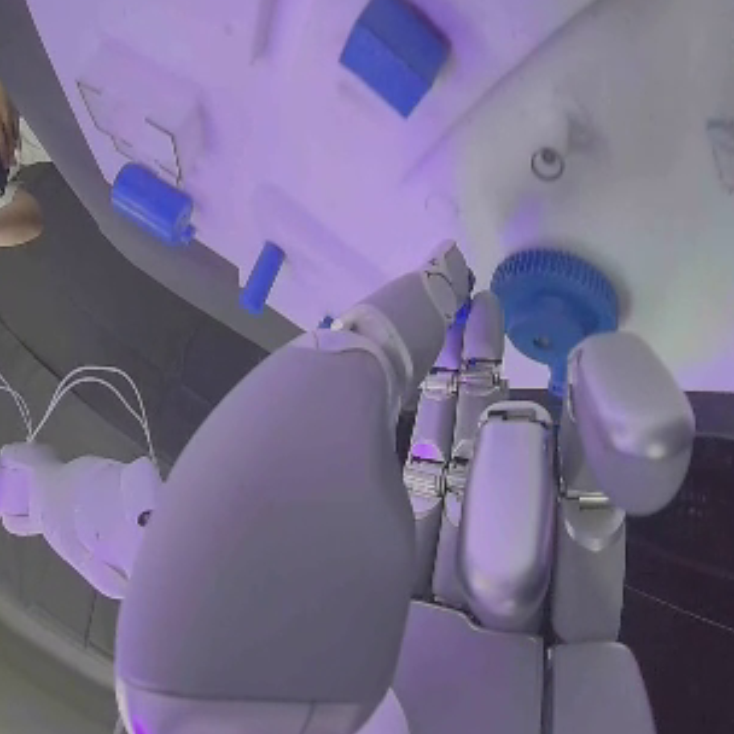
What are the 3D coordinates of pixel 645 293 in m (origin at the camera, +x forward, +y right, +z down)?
(0.106, 0.115, -0.027)

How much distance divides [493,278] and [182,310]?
1241 mm

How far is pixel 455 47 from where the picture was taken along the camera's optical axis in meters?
0.070

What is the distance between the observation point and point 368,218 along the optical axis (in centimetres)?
16.3

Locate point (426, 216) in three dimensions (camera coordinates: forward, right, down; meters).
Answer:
(0.144, 0.027, -0.056)

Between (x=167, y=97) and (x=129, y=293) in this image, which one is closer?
(x=167, y=97)

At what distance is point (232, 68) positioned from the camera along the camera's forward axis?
109 mm

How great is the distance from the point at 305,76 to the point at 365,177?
44 millimetres

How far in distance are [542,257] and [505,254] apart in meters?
0.020

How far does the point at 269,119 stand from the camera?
0.129m

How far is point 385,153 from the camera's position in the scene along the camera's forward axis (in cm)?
11.7

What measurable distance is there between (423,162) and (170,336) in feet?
4.134

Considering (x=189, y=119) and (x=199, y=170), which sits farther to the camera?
(x=199, y=170)

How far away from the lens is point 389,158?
0.119 metres

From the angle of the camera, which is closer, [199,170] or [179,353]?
[199,170]

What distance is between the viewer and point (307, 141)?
5.18 inches

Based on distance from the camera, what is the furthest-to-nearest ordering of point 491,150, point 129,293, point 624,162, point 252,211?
point 129,293
point 252,211
point 491,150
point 624,162

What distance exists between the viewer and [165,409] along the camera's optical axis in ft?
3.691

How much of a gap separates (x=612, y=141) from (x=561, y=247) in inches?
1.87

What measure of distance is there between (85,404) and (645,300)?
1522 millimetres

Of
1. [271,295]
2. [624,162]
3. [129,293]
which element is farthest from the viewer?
[129,293]

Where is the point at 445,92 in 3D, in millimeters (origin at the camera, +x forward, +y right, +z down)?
(83, 22, -65)

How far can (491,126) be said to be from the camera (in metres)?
0.093
